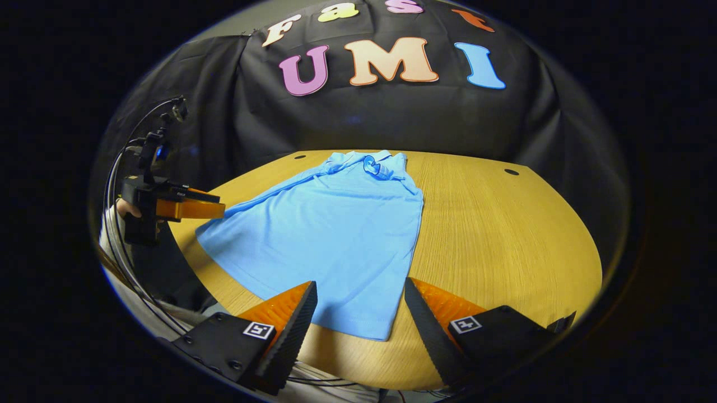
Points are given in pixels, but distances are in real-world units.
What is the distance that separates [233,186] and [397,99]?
706 millimetres

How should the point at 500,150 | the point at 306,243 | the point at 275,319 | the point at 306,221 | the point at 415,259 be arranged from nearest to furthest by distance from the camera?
1. the point at 275,319
2. the point at 415,259
3. the point at 306,243
4. the point at 306,221
5. the point at 500,150

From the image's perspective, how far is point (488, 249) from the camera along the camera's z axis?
0.580ft

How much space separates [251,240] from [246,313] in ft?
0.676

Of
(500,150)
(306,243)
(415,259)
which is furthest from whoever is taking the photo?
(500,150)

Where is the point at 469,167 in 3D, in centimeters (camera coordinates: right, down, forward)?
(34.5, -14.0, 47.3)

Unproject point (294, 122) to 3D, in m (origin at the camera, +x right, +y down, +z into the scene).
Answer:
(-0.313, -0.465, 0.745)

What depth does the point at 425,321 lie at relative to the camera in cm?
8.3

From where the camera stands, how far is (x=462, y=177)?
395 mm

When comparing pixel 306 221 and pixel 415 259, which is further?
pixel 306 221

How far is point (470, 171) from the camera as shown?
43.6 cm

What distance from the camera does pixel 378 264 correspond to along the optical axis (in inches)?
7.63

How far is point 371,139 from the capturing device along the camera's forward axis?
0.718m

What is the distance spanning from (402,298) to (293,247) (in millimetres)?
163

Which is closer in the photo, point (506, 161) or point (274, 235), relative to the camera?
point (274, 235)

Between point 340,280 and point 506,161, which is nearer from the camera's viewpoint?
point 340,280

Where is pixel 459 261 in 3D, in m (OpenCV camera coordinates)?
(0.115, 0.071, 0.174)

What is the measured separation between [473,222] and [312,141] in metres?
0.784

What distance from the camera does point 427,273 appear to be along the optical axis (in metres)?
0.169

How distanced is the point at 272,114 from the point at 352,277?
3.130ft

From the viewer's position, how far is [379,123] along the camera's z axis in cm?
66.4

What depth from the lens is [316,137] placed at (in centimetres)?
77.5

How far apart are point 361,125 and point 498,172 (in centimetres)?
57.2
